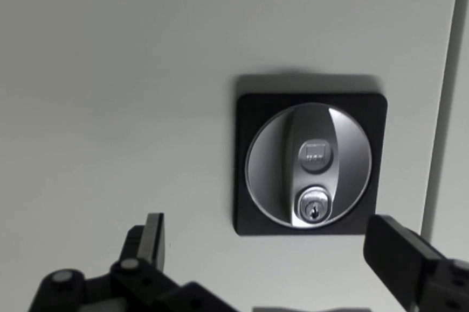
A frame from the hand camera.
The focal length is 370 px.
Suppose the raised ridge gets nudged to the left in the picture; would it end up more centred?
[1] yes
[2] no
1
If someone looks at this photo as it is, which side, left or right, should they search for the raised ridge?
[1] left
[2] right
2
